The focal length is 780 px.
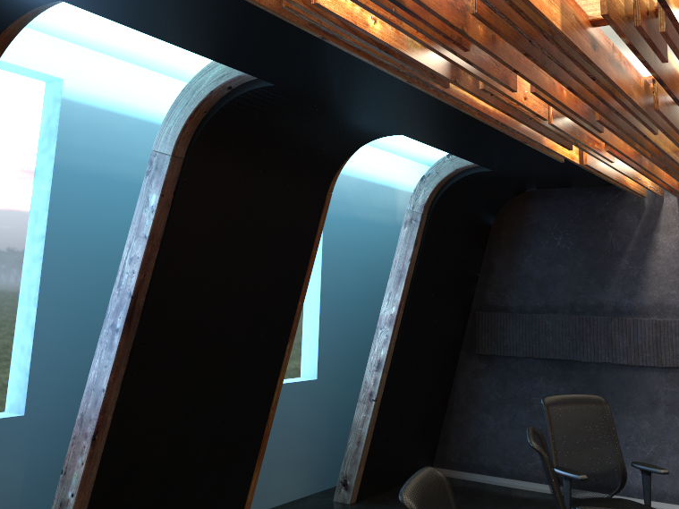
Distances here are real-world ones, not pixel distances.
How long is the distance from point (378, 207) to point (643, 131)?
450 cm

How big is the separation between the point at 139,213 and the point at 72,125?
1.18 metres

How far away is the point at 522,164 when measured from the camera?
267 inches

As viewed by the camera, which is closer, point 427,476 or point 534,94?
point 427,476

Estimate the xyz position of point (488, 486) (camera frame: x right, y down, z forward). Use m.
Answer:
(1.54, 2.34, 8.59)

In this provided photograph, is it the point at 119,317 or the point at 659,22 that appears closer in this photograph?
the point at 659,22

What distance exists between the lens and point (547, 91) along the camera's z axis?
3.93 metres

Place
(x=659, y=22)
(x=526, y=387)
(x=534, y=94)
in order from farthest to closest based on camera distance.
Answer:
(x=526, y=387), (x=534, y=94), (x=659, y=22)

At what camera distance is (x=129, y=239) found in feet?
15.8

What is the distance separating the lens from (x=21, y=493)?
17.5 ft

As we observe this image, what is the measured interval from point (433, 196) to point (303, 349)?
2.07 metres

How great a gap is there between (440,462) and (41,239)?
5326mm

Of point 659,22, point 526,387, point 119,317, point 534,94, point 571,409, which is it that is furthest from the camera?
point 526,387

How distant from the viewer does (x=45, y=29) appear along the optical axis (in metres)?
5.19

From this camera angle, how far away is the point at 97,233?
5.73 m

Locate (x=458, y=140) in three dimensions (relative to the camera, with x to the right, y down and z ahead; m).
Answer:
(0.90, -0.85, 5.87)

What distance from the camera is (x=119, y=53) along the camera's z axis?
567cm

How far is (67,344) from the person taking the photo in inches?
219

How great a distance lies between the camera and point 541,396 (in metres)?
8.45

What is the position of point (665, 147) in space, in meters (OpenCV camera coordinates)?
(2.30, -0.75, 5.47)

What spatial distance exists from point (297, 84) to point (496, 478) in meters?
5.68

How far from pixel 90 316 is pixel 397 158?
4800 mm

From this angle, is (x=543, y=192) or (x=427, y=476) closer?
(x=427, y=476)
